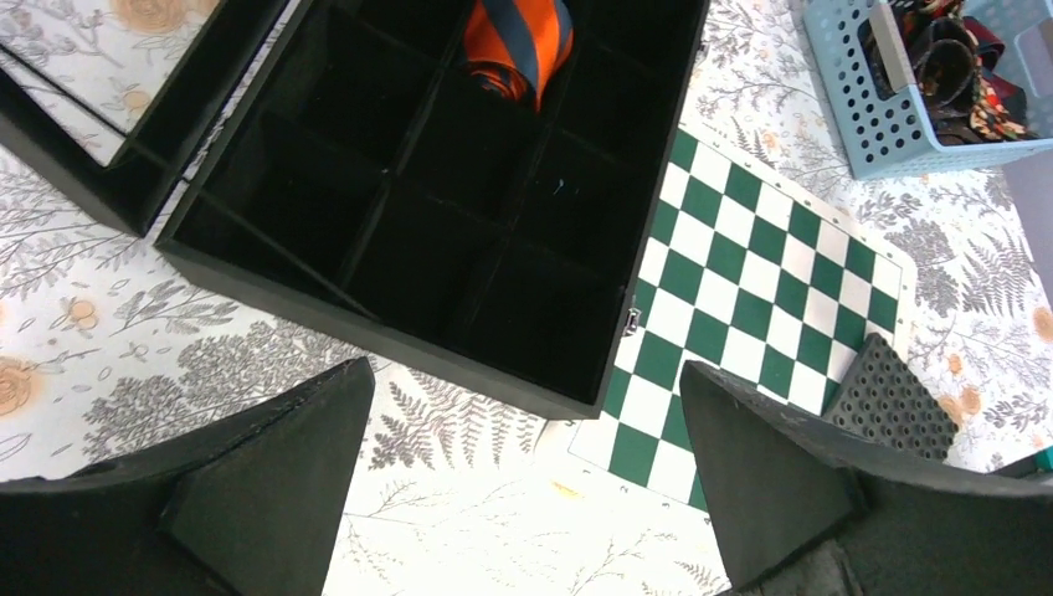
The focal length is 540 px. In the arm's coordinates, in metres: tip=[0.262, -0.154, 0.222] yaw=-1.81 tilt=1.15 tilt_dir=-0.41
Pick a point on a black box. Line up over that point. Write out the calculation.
Black box: at (415, 214)
Spot straight below the gripper: (406, 408)
Offset right in the image ≈ -0.008 m
Offset up in the image ≈ 0.112 m
Image right, in the arm's axes = (cos(yaw), sin(yaw)) = (cos(-1.81), sin(-1.81)) = (-0.237, -0.972)
Image up, in the arm's axes = (-sin(yaw), cos(yaw)) = (0.972, -0.237)
Move = offset right · image right + offset up · image up = -0.008 · (-0.237, -0.972) + 0.112 · (0.972, -0.237) = (0.111, -0.019) m
Target = tip + move = (0.262, -0.154) + (0.111, -0.019) = (0.373, -0.173) m
Distance to move = √(0.111² + (-0.019)²) = 0.113 m
Lined up already (within 0.02 m)? 0.113 ≥ 0.02, so no
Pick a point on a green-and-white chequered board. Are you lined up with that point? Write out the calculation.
Green-and-white chequered board: at (769, 284)
Spot straight below the gripper: (406, 408)
Offset right in the image ≈ 0.307 m
Offset up in the image ≈ 0.112 m
Image right, in the arm's axes = (cos(yaw), sin(yaw)) = (cos(-1.81), sin(-1.81)) = (-0.237, -0.972)
Image up, in the arm's axes = (-sin(yaw), cos(yaw)) = (0.972, -0.237)
Move = offset right · image right + offset up · image up = 0.307 · (-0.237, -0.972) + 0.112 · (0.972, -0.237) = (0.036, -0.325) m
Target = tip + move = (0.262, -0.154) + (0.036, -0.325) = (0.298, -0.479) m
Distance to move = √(0.036² + (-0.325)²) = 0.327 m
Lined up (within 0.02 m)? 0.327 ≥ 0.02, so no
